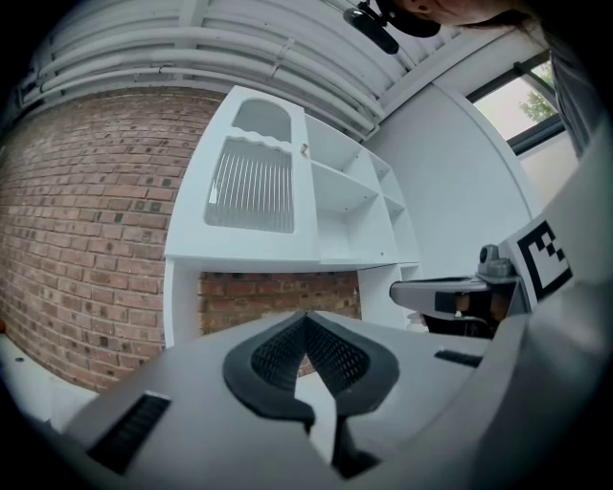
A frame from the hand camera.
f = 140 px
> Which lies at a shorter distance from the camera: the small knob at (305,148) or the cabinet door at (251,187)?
The cabinet door.
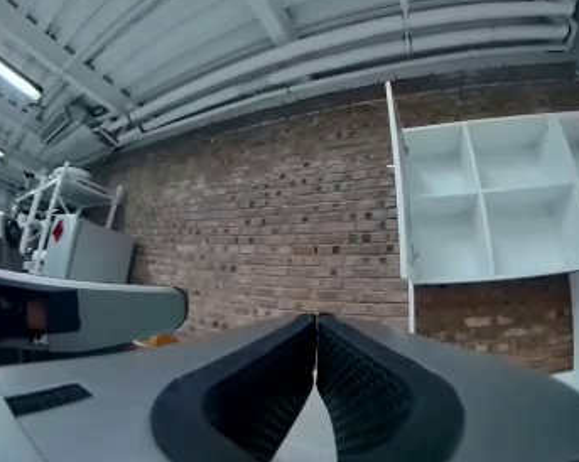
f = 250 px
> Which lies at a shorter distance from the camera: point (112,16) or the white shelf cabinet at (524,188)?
The white shelf cabinet at (524,188).
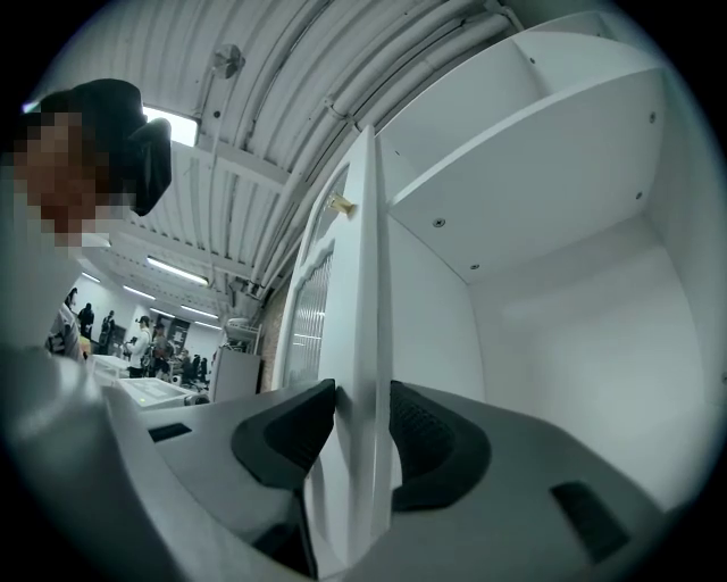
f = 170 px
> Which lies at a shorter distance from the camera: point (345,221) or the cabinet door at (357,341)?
The cabinet door at (357,341).
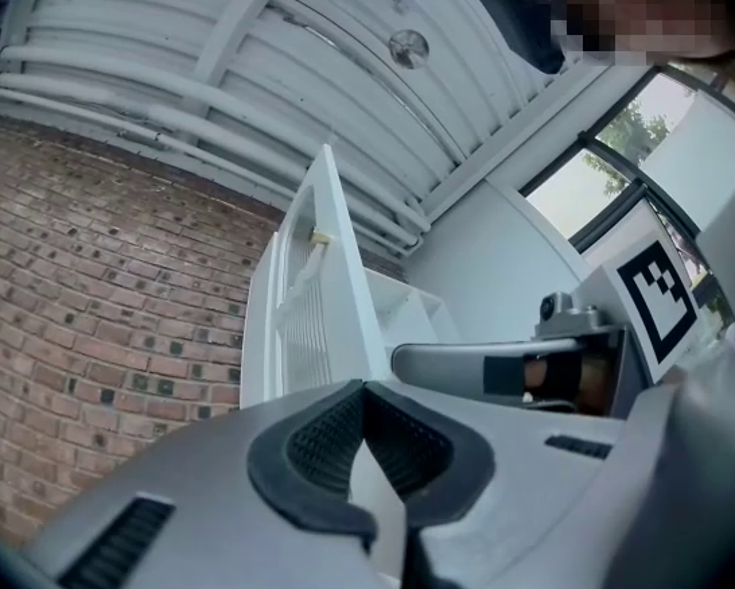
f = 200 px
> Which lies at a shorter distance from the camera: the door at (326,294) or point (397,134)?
The door at (326,294).
